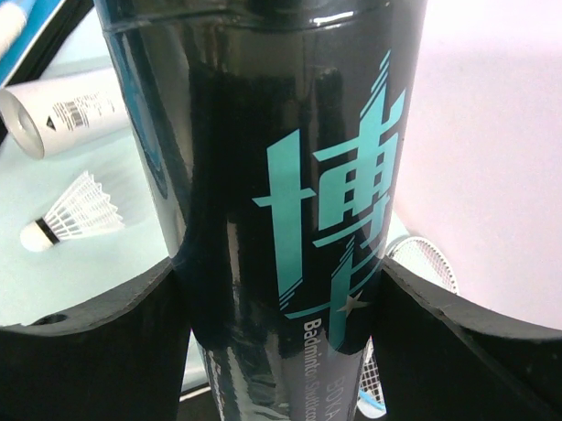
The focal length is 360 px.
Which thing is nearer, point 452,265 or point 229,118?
point 229,118

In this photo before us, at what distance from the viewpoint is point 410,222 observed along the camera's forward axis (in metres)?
0.689

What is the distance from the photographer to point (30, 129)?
0.320m

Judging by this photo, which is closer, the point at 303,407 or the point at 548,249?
the point at 303,407

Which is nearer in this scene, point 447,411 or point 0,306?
point 447,411

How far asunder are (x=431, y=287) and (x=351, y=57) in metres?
0.065

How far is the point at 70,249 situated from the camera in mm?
340

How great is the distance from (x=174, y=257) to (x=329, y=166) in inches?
2.01

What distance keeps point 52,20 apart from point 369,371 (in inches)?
18.96

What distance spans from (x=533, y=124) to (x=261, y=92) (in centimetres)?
57.5

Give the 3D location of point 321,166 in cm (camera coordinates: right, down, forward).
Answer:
(0.8, -0.9, 7.1)

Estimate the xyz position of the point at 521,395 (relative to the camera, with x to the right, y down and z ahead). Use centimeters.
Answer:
(3.0, 2.3, 4.3)

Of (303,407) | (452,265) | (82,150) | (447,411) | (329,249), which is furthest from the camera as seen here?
(452,265)

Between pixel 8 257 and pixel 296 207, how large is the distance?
338 millimetres

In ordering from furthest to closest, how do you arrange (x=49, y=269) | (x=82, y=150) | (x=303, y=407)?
(x=82, y=150) → (x=49, y=269) → (x=303, y=407)

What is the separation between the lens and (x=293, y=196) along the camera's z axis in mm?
73

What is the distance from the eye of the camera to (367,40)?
0.202 ft

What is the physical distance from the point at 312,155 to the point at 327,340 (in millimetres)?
59

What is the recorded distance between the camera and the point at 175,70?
0.202ft

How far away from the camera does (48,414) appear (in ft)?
0.159

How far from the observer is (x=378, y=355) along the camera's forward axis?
0.095 meters

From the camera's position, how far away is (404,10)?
6.3 centimetres

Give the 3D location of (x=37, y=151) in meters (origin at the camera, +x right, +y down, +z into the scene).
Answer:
(-0.227, -0.055, 0.334)
